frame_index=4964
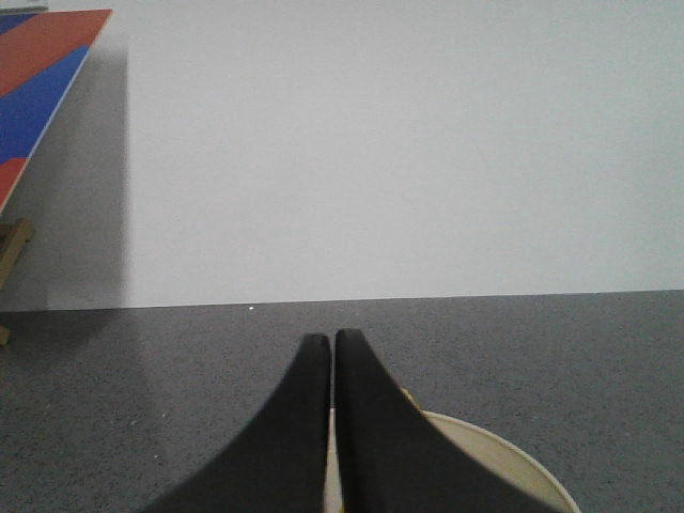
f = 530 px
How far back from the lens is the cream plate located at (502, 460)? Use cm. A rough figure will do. 31cm.
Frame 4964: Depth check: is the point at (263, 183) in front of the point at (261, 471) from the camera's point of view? No.
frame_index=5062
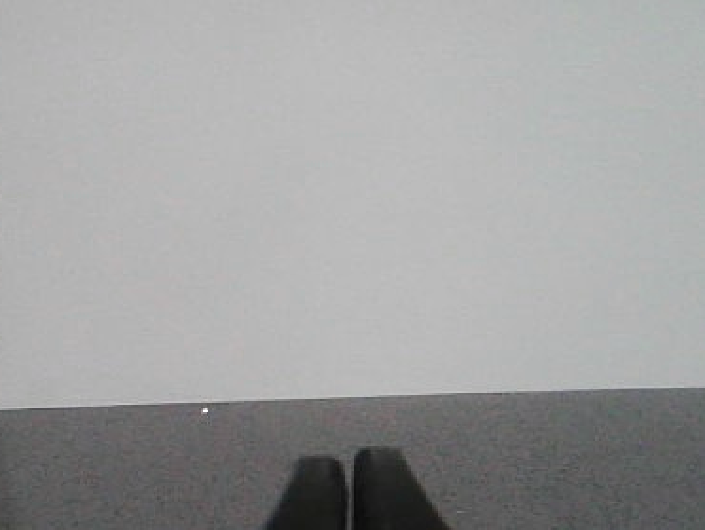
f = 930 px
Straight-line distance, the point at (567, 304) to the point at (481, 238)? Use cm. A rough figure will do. 8cm.
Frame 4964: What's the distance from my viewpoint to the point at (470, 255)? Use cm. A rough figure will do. 64cm.
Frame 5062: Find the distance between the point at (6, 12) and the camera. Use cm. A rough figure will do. 59cm.
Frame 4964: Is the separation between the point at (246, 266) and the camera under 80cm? Yes.
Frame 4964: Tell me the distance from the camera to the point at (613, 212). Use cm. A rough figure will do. 62cm.
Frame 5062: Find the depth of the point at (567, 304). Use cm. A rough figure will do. 64cm.
